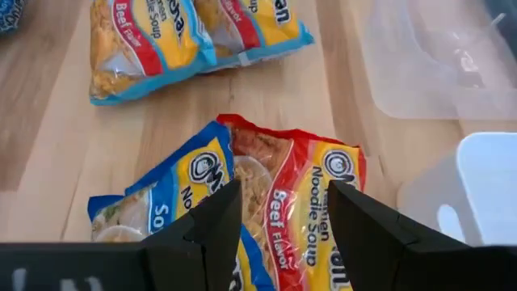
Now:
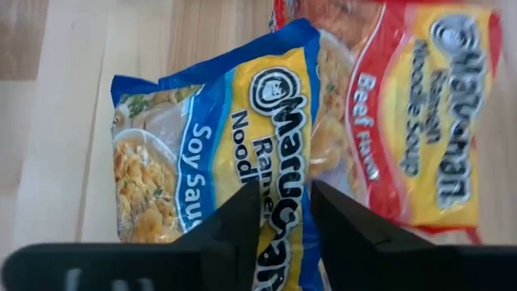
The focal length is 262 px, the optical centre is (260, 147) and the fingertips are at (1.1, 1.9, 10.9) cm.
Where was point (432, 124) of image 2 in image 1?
[324, 227]
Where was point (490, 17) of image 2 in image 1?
[358, 152]
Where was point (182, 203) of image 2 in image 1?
out of view
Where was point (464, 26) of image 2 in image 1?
[343, 158]
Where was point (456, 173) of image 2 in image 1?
[341, 263]
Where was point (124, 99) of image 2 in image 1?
[99, 211]
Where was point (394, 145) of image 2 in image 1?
[299, 243]
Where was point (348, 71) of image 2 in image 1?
[267, 186]
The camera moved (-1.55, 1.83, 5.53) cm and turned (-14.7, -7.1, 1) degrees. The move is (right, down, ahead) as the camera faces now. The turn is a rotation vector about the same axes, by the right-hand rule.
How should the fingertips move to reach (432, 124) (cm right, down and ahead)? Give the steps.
Same point in image 1: (324, 227)
Lens distortion: small
Corrected for the turn = (324, 227) rotated by (14.7, 7.1, -1) degrees = (357, 158)
Parallax in x = 357 - 432 = -75 px
Pixels from centre = 357 - 260 = 97 px
Depth = (focal length * move right - pixels from centre * move ahead) / parallax = (262 * (-1.55) - 97 * 5.53) / (-75) = (-406.1 - 536.41) / (-75) = -942.51 / (-75) = 12.6 cm
Right of the camera = (x - centre x) * depth / focal length = (432 - 260) * 12.6 / 262 = 8.3 cm
Down from the camera = (y - centre y) * depth / focal length = (124 - 147) * 12.6 / 262 = -1.1 cm
From the fingertips = (right, down, depth) - fingertips = (8.3, -1.1, 12.6) - (1.1, 1.9, 10.9) = (7.2, -3.0, 1.7) cm
Between the fingers? no
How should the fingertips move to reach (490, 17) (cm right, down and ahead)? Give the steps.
Same point in image 1: (358, 152)
Lens distortion: small
Corrected for the turn = (358, 152) rotated by (14.7, 7.1, -1) degrees = (400, 80)
Parallax in x = 400 - 490 = -90 px
Pixels from centre = 400 - 260 = 140 px
Depth = (focal length * move right - pixels from centre * move ahead) / parallax = (262 * (-1.55) - 140 * 5.53) / (-90) = (-406.1 - 774.2) / (-90) = -1180.3 / (-90) = 13.1 cm
Right of the camera: about 11.7 cm
Down from the camera: about -6.6 cm
From the fingertips = (right, down, depth) - fingertips = (11.7, -6.6, 13.1) - (1.1, 1.9, 10.9) = (10.6, -8.5, 2.2) cm
Between the fingers? no
